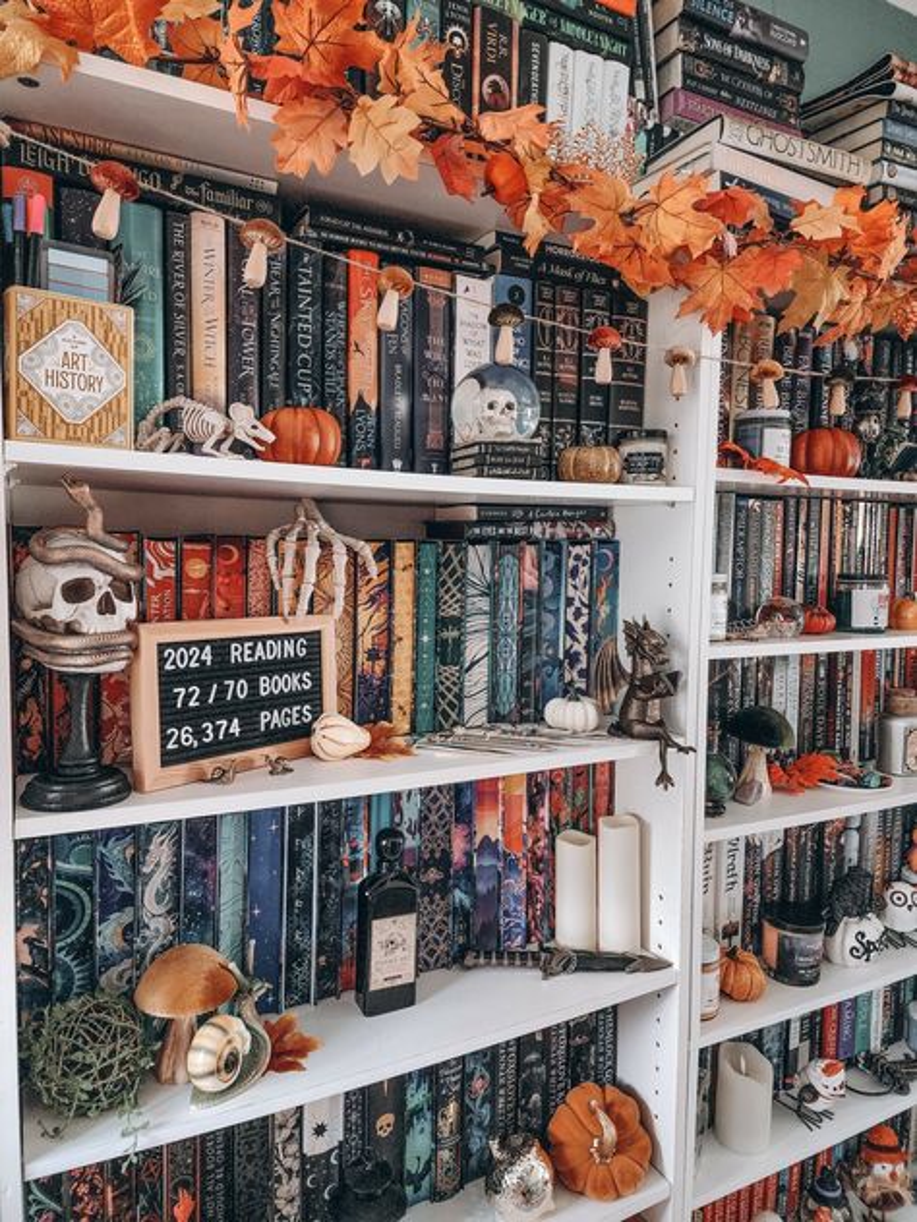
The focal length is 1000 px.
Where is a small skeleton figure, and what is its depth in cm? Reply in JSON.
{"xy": [202, 428], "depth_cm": 88.1}
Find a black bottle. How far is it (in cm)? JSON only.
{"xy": [387, 931], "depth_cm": 102.2}
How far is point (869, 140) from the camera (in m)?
1.199
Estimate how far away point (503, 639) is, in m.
1.095
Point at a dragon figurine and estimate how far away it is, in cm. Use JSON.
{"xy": [649, 695], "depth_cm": 105.2}
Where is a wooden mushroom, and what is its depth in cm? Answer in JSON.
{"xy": [184, 1000], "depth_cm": 87.4}
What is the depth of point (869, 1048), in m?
1.454
